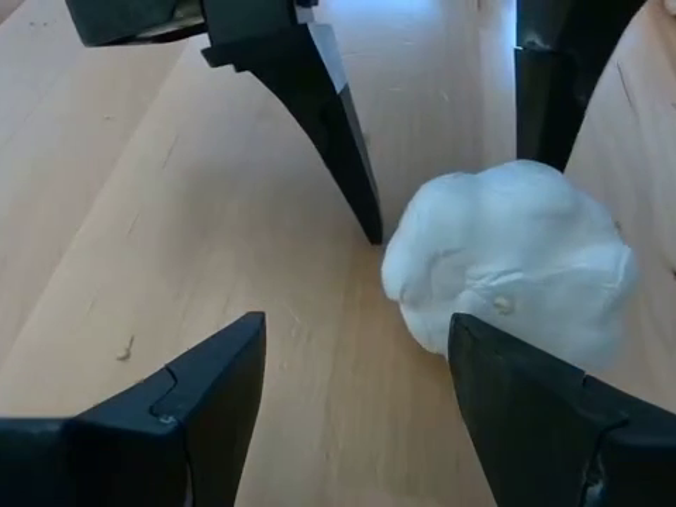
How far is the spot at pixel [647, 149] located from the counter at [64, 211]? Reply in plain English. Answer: Going straight from the spot at pixel [647, 149] to the counter at [64, 211] covers 0.236 meters.
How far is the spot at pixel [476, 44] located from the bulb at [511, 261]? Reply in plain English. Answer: Going straight from the spot at pixel [476, 44] to the bulb at [511, 261] covers 0.175 meters.
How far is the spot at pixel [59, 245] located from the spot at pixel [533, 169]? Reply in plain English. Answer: Going straight from the spot at pixel [59, 245] to the spot at pixel [533, 169] covers 0.144 meters.
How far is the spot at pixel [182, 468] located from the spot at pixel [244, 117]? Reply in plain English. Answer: Going straight from the spot at pixel [182, 468] to the spot at pixel [244, 117] covers 0.155 meters.
